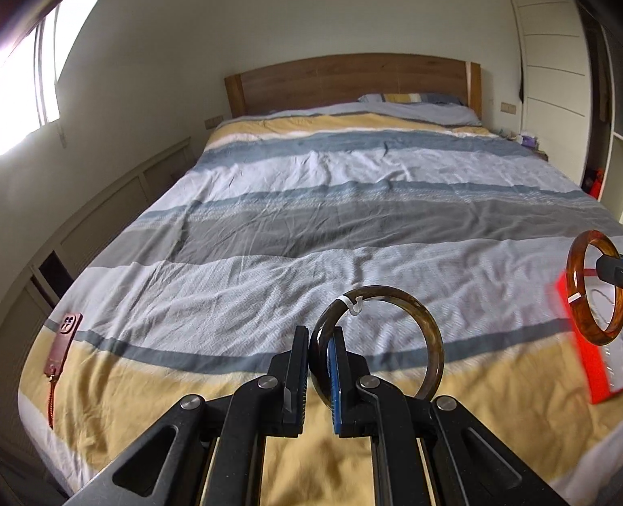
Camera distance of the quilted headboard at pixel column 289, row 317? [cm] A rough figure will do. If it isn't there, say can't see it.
can't see it
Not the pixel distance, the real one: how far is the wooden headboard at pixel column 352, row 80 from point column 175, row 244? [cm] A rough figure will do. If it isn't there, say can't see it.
Best guess: 156 cm.
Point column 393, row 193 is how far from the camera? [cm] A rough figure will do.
51 cm.
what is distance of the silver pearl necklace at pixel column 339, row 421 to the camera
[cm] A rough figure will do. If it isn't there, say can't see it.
can't see it
